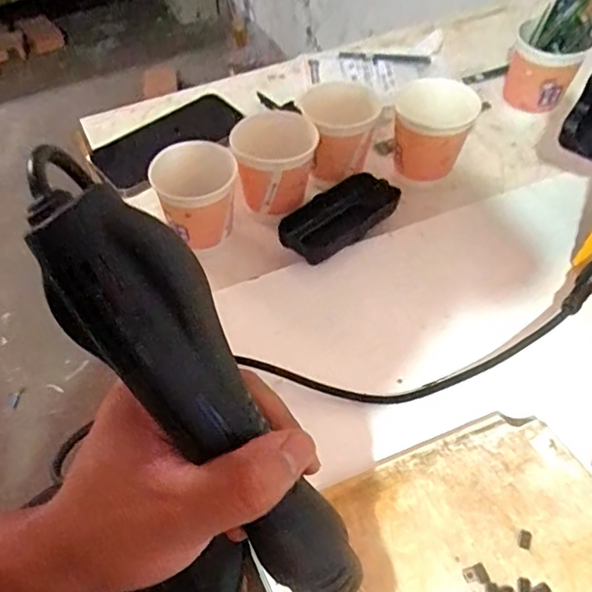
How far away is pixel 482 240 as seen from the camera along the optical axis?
0.495 meters

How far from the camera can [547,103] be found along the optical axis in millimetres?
605

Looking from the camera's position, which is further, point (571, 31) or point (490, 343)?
point (571, 31)

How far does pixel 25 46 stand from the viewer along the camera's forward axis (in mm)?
1993

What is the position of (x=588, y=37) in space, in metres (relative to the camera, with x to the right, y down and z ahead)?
(0.251, -0.217, 0.557)

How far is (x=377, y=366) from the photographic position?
40.9 cm

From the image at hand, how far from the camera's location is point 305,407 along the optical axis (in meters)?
0.375

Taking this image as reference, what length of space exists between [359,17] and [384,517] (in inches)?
51.78

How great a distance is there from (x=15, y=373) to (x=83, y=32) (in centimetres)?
135.4

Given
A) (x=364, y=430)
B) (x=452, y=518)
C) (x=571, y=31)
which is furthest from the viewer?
(x=571, y=31)

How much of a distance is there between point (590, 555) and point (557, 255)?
0.823ft

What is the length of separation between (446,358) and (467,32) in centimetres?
49.5

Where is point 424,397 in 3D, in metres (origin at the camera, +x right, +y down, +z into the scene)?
(0.088, 0.075, 0.393)

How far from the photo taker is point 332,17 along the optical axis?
146.4 cm

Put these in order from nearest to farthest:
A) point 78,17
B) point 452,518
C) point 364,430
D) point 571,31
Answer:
point 452,518 → point 364,430 → point 571,31 → point 78,17

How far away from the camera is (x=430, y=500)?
1.102 feet

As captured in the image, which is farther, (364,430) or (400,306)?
(400,306)

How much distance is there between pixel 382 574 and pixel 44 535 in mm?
192

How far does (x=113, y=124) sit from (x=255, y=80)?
0.575 ft

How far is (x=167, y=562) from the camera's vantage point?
19.7 centimetres

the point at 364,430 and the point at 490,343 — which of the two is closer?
the point at 364,430

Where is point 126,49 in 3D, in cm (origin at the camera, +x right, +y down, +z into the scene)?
(-62.6, -85.9, 213.1)

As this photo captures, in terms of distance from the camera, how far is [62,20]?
1997 mm
